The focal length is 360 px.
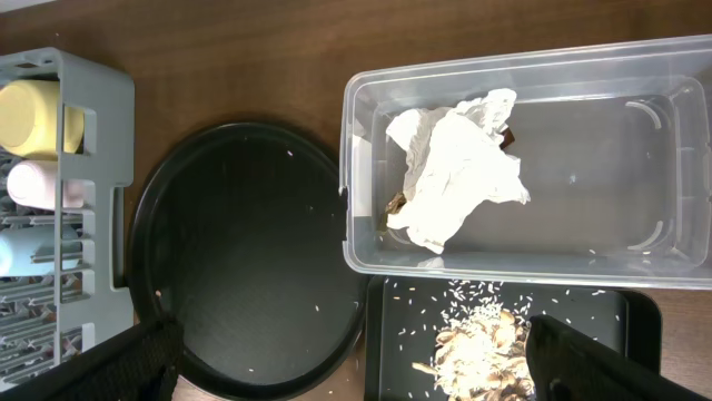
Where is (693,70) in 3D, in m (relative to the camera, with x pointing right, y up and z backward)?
(0.293, 0.111, -0.308)

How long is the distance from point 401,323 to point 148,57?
1.725ft

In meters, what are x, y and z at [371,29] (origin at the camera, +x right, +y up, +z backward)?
(0.023, 0.210, -0.445)

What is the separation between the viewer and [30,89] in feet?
1.519

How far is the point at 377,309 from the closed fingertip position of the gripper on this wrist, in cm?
34.3

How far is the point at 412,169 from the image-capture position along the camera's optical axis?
0.392m

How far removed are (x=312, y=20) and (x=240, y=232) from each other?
293 millimetres

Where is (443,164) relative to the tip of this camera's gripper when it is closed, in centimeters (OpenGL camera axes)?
(8.9, 6.9, -25.9)

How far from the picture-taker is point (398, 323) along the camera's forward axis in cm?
41.9

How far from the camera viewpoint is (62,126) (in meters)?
0.449

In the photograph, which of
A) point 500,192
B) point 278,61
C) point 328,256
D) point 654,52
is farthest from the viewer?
point 278,61

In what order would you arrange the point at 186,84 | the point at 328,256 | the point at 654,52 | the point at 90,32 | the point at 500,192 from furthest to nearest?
the point at 90,32 → the point at 186,84 → the point at 328,256 → the point at 500,192 → the point at 654,52

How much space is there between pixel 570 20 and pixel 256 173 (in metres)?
0.405

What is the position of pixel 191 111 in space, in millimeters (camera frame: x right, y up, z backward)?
(-230, 125, -515)

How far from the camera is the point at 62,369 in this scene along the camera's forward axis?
6.3cm

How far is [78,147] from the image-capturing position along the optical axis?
0.478 metres

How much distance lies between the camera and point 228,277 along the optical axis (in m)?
0.486

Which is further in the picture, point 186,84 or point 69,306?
point 186,84

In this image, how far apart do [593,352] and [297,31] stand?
48.9 centimetres

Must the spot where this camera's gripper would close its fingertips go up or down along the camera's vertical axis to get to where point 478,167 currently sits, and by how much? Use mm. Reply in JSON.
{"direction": "up", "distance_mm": 66}

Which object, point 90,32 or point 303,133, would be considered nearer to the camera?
point 303,133

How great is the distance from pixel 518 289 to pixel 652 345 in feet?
0.403

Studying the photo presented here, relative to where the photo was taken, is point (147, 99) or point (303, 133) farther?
point (147, 99)

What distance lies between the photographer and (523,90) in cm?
36.3

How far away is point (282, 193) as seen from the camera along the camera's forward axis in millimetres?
466

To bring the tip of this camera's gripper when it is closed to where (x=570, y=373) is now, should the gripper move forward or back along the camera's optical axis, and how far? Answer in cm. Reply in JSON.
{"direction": "back", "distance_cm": 1.8}

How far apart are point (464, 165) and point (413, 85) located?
9.1 cm
